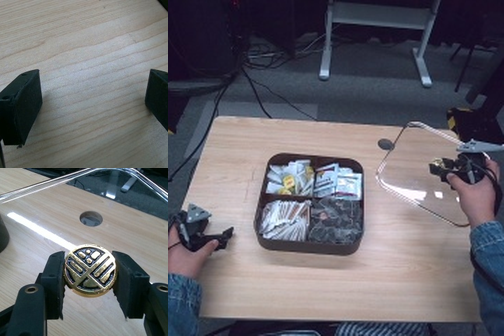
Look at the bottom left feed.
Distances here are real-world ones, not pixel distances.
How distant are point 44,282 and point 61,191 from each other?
0.358 m

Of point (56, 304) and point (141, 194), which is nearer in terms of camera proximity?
point (56, 304)

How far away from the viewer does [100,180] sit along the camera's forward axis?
161.8cm

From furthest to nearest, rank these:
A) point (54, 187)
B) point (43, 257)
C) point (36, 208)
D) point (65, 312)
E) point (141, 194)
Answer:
point (141, 194), point (54, 187), point (36, 208), point (43, 257), point (65, 312)

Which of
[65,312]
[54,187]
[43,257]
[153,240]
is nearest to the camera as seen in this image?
[65,312]

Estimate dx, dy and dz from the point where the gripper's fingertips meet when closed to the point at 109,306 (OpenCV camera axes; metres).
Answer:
(0.035, 0.072, 0.110)

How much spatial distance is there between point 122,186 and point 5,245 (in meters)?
1.563

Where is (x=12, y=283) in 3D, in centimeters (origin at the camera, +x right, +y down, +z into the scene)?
(-11.1, 4.9, 22.9)

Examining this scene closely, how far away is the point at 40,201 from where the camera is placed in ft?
1.157

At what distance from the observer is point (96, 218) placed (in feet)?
1.100

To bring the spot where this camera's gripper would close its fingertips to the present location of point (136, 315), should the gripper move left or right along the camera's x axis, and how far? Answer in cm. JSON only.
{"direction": "right", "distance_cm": 2.4}

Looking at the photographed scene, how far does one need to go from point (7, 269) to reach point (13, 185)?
0.253 m

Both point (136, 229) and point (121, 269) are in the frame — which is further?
point (136, 229)

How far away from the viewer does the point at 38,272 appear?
0.801 feet

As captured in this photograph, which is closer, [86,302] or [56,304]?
[56,304]

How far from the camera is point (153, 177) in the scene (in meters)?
1.810

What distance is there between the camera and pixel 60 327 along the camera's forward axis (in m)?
0.200

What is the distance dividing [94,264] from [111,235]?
22.7cm

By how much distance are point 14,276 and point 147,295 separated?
8.52 inches

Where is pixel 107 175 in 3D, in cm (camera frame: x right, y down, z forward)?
(25.8, -85.1, 170.1)

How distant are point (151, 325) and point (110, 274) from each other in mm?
31

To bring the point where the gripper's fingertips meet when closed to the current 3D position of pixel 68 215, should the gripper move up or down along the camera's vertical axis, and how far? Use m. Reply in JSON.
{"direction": "up", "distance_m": 0.085}

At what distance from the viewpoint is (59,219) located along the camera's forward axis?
0.322 meters

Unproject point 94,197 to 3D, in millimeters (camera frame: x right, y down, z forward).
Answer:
(26, -137, 380)

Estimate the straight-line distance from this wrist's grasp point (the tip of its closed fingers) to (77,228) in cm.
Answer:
20.6

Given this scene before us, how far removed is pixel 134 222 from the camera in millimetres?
335

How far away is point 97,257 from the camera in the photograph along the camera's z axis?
0.090m
